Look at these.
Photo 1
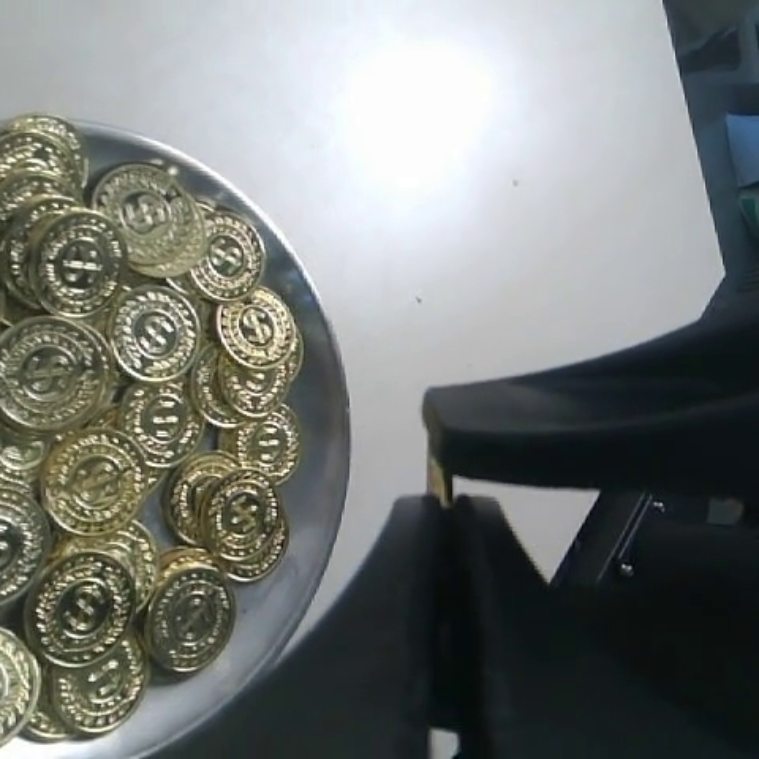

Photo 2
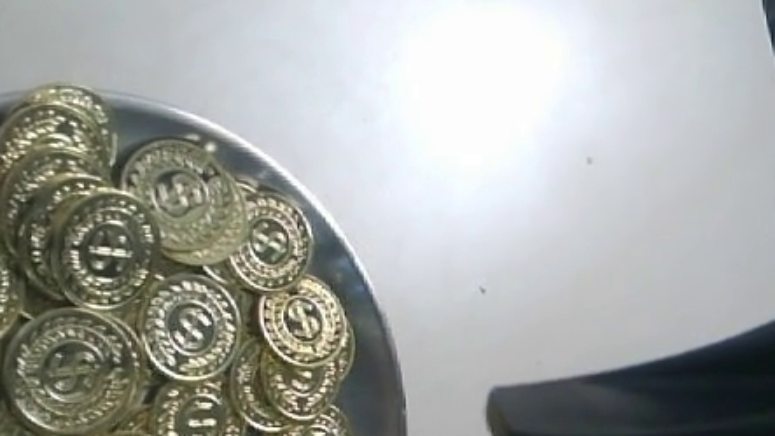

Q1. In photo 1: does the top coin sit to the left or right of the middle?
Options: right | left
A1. left

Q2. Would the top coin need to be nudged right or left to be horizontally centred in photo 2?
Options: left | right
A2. right

